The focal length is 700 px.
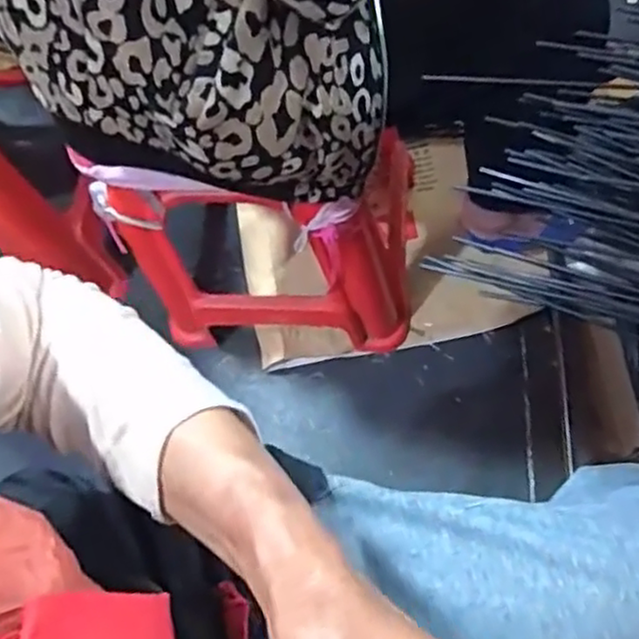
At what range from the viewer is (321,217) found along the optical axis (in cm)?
83.6

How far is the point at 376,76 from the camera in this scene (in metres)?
0.611

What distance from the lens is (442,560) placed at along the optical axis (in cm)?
40.2

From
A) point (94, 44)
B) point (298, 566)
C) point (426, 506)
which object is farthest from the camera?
point (94, 44)

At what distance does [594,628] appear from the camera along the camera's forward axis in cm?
35.7

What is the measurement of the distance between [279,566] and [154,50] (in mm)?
462

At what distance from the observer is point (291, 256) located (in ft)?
3.948

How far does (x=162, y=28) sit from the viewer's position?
22.52 inches

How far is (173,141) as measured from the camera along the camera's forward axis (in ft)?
2.161

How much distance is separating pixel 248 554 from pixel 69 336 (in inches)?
6.13

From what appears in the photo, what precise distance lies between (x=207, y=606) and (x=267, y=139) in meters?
0.393

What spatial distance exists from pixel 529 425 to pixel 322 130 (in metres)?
0.580

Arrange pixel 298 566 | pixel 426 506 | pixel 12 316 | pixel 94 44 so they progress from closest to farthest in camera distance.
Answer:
pixel 298 566, pixel 12 316, pixel 426 506, pixel 94 44

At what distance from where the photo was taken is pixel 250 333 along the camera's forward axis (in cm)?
118.6

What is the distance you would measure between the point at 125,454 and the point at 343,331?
78.8cm

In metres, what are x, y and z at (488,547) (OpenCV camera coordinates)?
(0.101, 0.135, 0.397)

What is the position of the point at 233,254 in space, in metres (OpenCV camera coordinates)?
(-0.140, -0.108, 1.225)

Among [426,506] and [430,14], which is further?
[430,14]

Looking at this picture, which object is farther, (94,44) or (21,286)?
(94,44)

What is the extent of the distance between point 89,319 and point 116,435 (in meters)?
0.069

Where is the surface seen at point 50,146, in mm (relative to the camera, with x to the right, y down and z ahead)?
(-500, -326, 1422)

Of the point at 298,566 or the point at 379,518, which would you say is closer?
the point at 298,566

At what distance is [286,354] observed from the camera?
3.684 ft
